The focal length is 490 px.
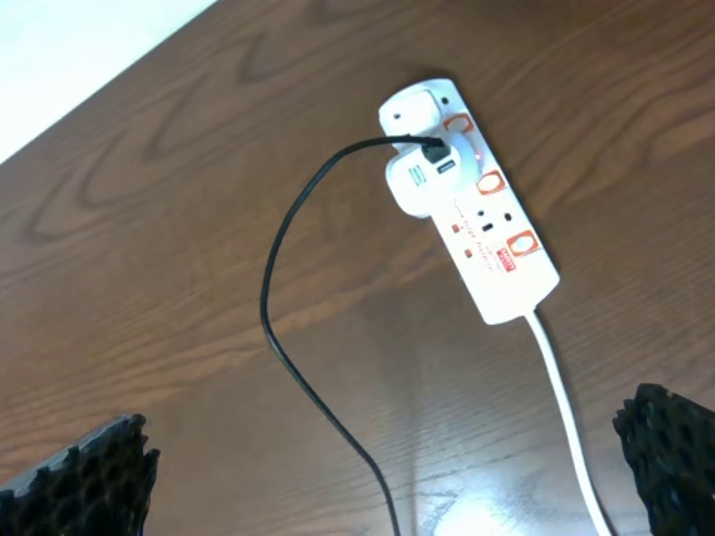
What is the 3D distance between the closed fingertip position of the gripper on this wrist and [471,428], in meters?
0.332

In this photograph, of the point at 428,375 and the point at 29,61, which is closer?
the point at 428,375

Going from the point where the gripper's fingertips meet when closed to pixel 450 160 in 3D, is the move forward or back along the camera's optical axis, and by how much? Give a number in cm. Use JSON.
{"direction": "forward", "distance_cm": 26.0}

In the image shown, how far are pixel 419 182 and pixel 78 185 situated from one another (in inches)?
16.37

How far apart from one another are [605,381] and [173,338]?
405 mm

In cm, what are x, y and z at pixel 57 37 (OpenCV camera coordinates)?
(-29.1, -22.4, 47.0)

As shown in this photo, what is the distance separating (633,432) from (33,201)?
2.195 feet

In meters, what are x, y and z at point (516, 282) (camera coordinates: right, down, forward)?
(0.121, 0.011, 0.368)

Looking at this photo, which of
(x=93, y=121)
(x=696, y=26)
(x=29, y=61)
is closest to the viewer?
(x=696, y=26)

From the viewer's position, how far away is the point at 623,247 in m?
0.367

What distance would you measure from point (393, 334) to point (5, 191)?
0.518m

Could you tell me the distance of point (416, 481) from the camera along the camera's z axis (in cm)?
41.2

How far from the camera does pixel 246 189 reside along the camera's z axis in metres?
0.482

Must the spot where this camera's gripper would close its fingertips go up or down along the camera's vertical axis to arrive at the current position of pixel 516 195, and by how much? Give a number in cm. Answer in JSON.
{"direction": "up", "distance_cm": 9.4}

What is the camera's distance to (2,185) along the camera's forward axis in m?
0.599

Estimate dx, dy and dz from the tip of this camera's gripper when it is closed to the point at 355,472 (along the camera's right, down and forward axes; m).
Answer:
(-0.003, 0.148, 0.336)

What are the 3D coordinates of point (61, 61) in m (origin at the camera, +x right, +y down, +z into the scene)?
(-0.304, -0.213, 0.498)

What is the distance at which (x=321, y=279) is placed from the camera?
1.478 ft

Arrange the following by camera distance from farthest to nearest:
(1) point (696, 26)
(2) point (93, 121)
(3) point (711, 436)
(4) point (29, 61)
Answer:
(2) point (93, 121), (4) point (29, 61), (1) point (696, 26), (3) point (711, 436)

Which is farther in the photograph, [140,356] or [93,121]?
[93,121]

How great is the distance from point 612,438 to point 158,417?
1.400ft

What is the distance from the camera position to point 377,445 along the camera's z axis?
0.425 metres

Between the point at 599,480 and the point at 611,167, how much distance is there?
242mm

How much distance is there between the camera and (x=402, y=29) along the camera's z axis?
1.423 feet

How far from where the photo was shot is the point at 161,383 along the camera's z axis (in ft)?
1.660

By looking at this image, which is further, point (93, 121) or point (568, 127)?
point (93, 121)

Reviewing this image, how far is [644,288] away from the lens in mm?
361
